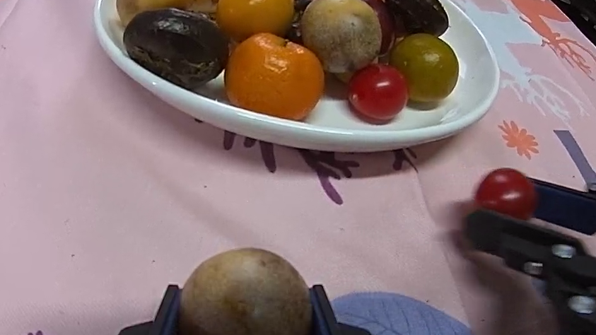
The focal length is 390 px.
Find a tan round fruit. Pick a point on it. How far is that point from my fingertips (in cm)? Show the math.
Where the fingertips would meet: at (242, 296), depth ≈ 13.1 cm
Tan round fruit: at (245, 303), depth ≈ 9.7 cm
Forward = object depth - fingertip depth = 9.7 - 13.1 = -3.4 cm
Right of the fingertips ≈ 0.1 cm
Down from the fingertips ≈ -0.7 cm
Distance = √(forward² + right² + down²) = √((-3.4)² + 0.1² + (-0.7)²) = 3.5 cm
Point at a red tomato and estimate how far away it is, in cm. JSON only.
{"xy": [378, 89], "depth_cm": 17.3}
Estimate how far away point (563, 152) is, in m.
0.207
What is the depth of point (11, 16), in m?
0.240
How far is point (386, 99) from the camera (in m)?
0.174
